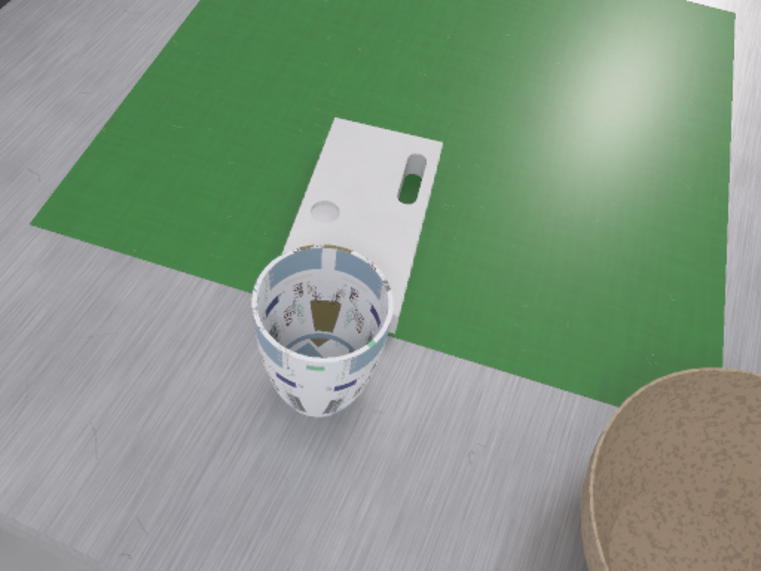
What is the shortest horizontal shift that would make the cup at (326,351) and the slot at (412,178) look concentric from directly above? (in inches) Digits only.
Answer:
4.8
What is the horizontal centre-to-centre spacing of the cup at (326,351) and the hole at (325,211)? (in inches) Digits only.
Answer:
3.4
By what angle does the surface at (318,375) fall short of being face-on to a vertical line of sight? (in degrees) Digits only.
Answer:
88
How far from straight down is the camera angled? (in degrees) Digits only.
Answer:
35
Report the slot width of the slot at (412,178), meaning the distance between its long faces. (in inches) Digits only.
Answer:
0.4
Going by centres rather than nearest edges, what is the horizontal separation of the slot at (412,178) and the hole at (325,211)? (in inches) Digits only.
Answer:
2.1
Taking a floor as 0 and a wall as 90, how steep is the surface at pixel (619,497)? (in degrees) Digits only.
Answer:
51
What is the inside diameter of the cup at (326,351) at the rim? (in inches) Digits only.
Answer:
2.1
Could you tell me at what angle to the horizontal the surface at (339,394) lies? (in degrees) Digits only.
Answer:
83
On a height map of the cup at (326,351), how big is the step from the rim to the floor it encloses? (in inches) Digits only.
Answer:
2.4
